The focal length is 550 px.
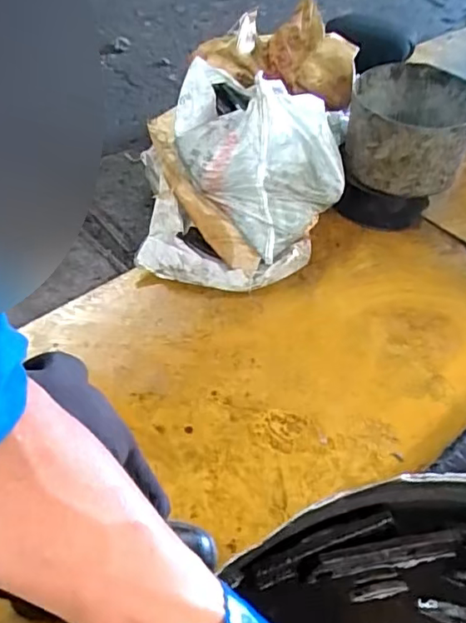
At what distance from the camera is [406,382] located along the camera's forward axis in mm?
1059

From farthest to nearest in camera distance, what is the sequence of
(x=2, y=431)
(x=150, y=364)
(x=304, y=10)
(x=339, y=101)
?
(x=339, y=101) > (x=304, y=10) > (x=150, y=364) > (x=2, y=431)

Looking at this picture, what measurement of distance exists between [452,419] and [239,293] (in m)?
0.48

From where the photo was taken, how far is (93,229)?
127.0cm

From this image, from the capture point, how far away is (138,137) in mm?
1495

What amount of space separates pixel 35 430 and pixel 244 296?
0.89 meters

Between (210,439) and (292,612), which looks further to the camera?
(210,439)

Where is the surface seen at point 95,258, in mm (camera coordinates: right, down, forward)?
(-303, -117, 1218)

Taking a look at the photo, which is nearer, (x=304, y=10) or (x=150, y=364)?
(x=150, y=364)

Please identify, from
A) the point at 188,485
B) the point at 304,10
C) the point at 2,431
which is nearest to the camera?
the point at 2,431

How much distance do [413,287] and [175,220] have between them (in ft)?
1.77

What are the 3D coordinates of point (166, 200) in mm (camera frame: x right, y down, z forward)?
(-149, -246, 1218)

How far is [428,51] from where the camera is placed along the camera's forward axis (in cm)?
187.9

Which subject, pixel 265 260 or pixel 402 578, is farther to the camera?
pixel 265 260

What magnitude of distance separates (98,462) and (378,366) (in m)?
0.82

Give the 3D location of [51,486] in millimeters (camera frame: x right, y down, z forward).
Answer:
(-99, 95, 307)

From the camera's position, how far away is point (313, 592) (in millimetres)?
480

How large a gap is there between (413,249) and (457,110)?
1.069 feet

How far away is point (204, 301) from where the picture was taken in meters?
1.17

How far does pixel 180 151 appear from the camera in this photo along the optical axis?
1.17 metres

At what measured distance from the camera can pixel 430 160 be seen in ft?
3.74

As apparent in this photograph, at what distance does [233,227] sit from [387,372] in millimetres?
441

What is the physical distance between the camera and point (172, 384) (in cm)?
103.5
